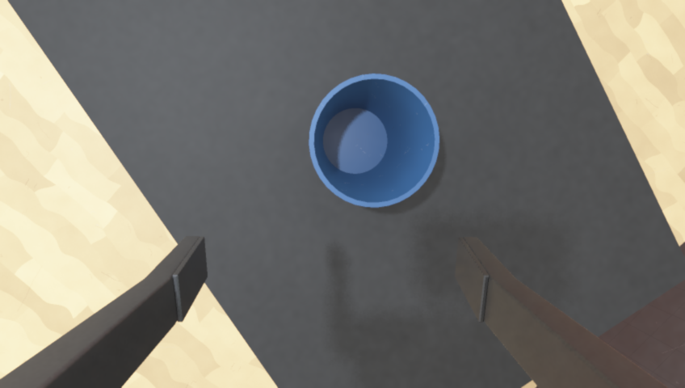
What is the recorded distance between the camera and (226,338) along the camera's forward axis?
0.37 m

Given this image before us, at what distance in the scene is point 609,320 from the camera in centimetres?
41.3

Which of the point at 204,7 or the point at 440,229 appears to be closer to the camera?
the point at 204,7

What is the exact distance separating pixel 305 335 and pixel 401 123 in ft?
0.62

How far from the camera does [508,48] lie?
0.37 m

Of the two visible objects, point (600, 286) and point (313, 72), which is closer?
point (313, 72)

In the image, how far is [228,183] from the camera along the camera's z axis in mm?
356

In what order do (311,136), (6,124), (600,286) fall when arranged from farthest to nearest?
(600,286)
(6,124)
(311,136)

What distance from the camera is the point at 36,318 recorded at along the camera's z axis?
0.35 meters

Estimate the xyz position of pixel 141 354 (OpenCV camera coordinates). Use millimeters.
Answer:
(-45, 36, 103)

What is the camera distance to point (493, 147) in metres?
0.38

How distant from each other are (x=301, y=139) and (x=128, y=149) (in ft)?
0.43

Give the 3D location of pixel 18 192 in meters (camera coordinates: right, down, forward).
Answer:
(-0.239, -0.001, 0.338)

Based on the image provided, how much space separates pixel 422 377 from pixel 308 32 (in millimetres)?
302

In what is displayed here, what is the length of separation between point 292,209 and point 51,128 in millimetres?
187

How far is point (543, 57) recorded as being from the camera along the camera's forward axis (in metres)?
0.38

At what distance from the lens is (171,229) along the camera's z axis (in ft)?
1.16
